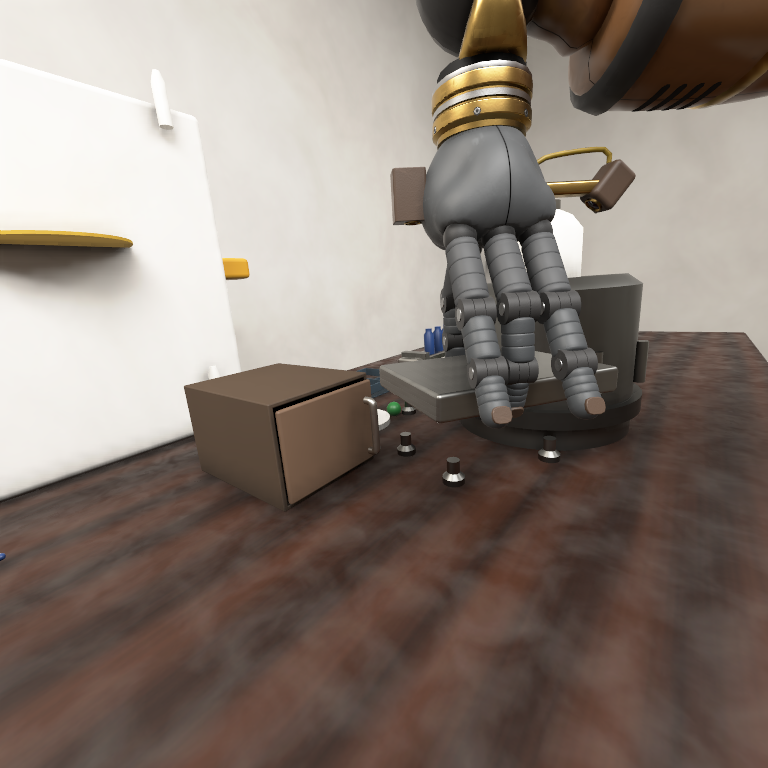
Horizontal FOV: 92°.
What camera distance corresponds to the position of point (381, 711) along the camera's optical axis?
21.9cm

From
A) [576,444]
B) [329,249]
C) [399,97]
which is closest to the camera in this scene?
[576,444]

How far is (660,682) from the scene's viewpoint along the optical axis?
22.3cm

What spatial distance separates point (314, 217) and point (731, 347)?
140.6 centimetres

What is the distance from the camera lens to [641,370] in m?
0.537

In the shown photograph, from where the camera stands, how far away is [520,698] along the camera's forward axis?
0.220 m

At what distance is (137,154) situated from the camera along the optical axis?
0.575m

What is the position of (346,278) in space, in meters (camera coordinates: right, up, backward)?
(-0.157, 0.441, -1.558)

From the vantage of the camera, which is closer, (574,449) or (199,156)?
(574,449)

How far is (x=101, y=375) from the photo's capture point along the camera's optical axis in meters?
0.567

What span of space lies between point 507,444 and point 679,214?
212.6 cm

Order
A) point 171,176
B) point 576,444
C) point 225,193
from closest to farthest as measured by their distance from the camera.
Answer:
point 576,444, point 171,176, point 225,193

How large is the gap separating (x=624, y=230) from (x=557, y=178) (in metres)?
0.496

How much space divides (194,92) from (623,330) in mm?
1242

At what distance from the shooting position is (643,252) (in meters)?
2.036

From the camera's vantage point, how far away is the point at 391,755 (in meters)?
0.198

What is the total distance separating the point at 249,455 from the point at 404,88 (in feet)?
6.424

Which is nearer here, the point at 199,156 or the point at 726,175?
the point at 199,156

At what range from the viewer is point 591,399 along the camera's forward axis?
17.9 centimetres

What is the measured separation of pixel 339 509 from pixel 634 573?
28.3 centimetres

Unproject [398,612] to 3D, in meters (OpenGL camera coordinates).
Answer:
(0.011, -0.175, -0.285)

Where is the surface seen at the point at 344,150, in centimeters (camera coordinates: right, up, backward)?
(-15.7, 92.8, -148.0)

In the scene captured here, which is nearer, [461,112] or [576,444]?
[461,112]
